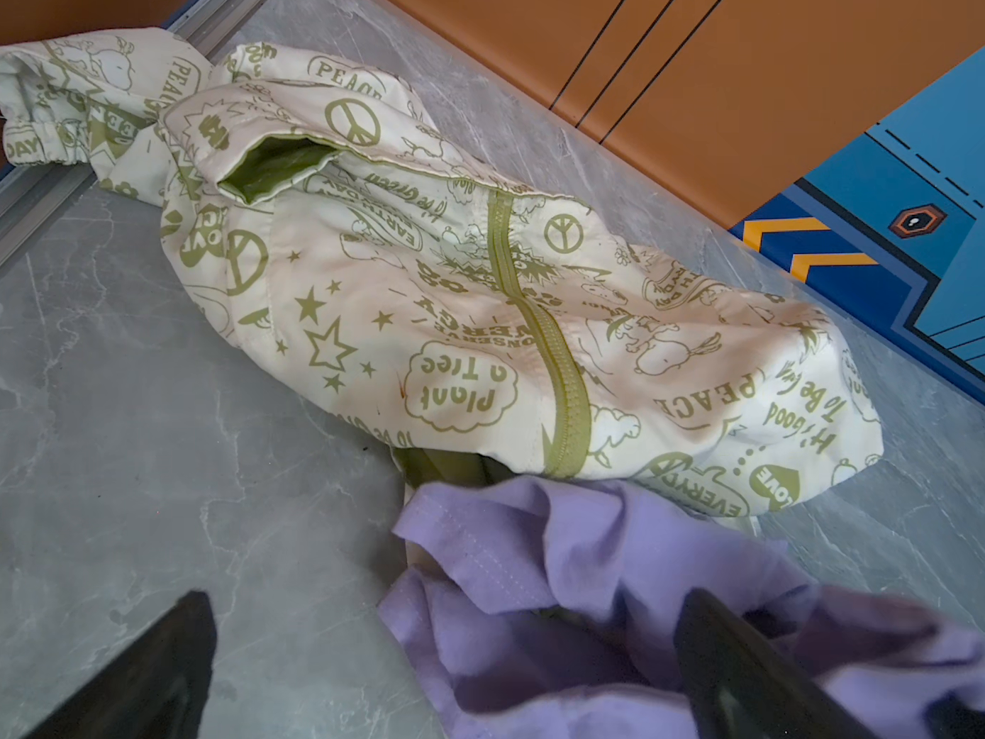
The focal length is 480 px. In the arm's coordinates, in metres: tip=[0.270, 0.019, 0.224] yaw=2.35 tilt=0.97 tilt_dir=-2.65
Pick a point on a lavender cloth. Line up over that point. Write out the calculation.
Lavender cloth: at (554, 698)
Where the gripper would land: (306, 604)
Gap right in the picture ≈ 0.089 m
Gap up in the picture ≈ -0.032 m
Picture right, in the arm's axes = (cos(yaw), sin(yaw)) = (cos(2.35), sin(2.35)) = (-0.703, 0.711)
Picture up, in the arm's axes = (-sin(yaw), cos(yaw)) = (-0.711, -0.703)
Move = gap right · picture right + gap up · picture up = 0.089 · (-0.703, 0.711) + (-0.032) · (-0.711, -0.703) = (-0.040, 0.086) m
Goal = tip + move = (0.270, 0.019) + (-0.040, 0.086) = (0.230, 0.105) m
Distance to move = √((-0.040)² + 0.086²) = 0.095 m
Already lined up (within 0.02 m)? 0.095 ≥ 0.02, so no
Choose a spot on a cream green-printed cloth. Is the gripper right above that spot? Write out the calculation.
Cream green-printed cloth: at (682, 396)
Where the gripper would land: (306, 604)
Gap right in the picture ≈ 0.141 m
Gap up in the picture ≈ 0.081 m
Picture right, in the arm's axes = (cos(yaw), sin(yaw)) = (cos(2.35), sin(2.35)) = (-0.703, 0.711)
Picture up, in the arm's axes = (-sin(yaw), cos(yaw)) = (-0.711, -0.703)
Move = gap right · picture right + gap up · picture up = 0.141 · (-0.703, 0.711) + 0.081 · (-0.711, -0.703) = (-0.157, 0.043) m
Goal = tip + move = (0.270, 0.019) + (-0.157, 0.043) = (0.113, 0.062) m
Distance to move = √((-0.157)² + 0.043²) = 0.163 m
Lined up (within 0.02 m)? 0.163 ≥ 0.02, so no
